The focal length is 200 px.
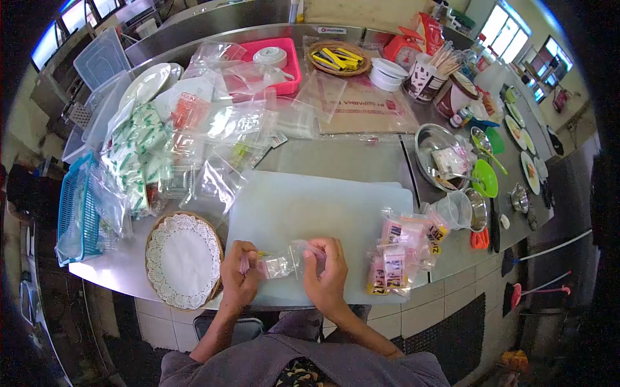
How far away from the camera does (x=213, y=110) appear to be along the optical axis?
397 millimetres

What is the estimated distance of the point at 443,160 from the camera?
0.401 meters

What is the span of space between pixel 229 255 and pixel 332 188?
0.205m

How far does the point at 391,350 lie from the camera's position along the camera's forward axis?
0.867ft

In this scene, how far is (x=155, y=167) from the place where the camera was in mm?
358

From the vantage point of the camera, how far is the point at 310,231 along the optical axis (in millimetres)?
338

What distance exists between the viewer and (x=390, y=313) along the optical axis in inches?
41.78

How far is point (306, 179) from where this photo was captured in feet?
1.168

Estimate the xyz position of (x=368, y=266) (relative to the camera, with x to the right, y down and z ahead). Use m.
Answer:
(0.114, 0.115, 0.321)

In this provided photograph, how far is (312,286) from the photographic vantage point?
27.4 cm

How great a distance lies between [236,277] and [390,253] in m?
0.242

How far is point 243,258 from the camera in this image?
0.921 feet

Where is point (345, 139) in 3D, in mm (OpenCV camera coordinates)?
(94, -136, 426)

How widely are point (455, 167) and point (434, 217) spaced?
0.572 ft

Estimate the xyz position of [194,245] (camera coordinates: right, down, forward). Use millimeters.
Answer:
(-221, 92, 355)

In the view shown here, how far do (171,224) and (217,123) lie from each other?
0.803ft

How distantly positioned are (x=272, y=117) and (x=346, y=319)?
1.389 ft
